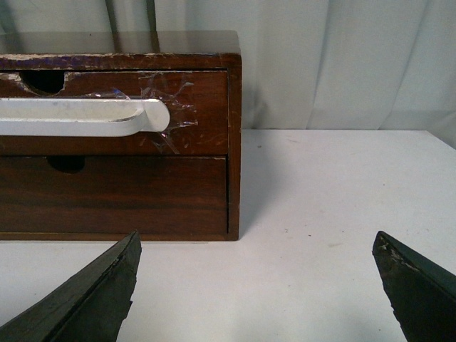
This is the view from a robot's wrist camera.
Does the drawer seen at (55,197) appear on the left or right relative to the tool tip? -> left
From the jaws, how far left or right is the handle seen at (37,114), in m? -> 0.181 meters to the left
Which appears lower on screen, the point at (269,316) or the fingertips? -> the point at (269,316)
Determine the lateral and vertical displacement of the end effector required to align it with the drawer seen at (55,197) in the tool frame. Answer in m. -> 0.199 meters to the left; 0.109 meters down
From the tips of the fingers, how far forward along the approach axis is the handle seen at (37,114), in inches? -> 6.7 inches
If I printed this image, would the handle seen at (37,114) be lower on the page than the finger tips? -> no
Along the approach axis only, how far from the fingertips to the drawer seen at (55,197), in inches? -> 7.1 inches
